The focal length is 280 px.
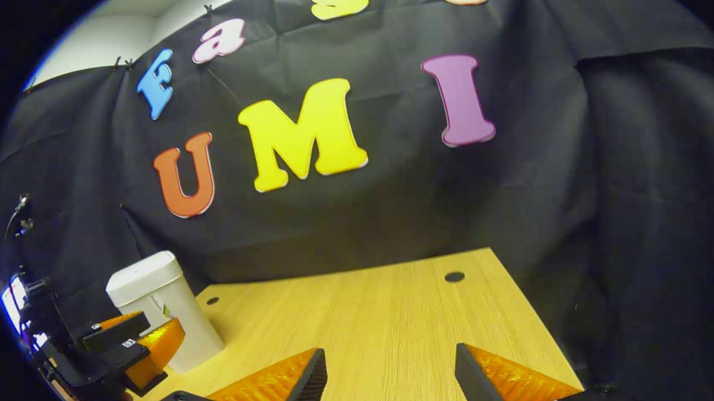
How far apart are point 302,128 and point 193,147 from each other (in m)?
0.450

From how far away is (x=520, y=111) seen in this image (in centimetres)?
61.9

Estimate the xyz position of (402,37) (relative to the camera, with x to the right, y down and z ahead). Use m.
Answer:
(0.114, -0.564, 0.667)

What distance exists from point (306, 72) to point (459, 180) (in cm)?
58.4

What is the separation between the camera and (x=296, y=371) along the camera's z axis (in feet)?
0.355

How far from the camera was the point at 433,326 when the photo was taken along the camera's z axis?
472mm

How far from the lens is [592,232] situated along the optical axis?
600 mm

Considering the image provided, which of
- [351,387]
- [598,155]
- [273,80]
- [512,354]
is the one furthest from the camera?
[273,80]

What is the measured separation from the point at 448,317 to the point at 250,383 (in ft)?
1.637

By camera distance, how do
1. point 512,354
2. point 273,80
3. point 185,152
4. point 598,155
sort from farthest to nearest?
point 185,152, point 273,80, point 598,155, point 512,354

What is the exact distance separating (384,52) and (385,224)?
585mm

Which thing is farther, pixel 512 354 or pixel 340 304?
pixel 340 304

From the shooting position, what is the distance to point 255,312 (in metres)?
0.683

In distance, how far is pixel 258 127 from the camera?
30.84 inches

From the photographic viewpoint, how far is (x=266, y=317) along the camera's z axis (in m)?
0.649

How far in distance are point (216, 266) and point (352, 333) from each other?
0.654 metres

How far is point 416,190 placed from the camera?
0.729 meters

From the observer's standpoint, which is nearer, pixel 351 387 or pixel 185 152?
pixel 351 387

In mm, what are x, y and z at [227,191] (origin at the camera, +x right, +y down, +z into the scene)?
(-435, -46, 837)

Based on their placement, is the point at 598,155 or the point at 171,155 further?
the point at 171,155

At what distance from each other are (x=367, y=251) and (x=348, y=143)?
36.8cm

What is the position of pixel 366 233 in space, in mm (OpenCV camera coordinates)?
(27, 109, 788)

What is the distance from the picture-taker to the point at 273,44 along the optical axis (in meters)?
0.745
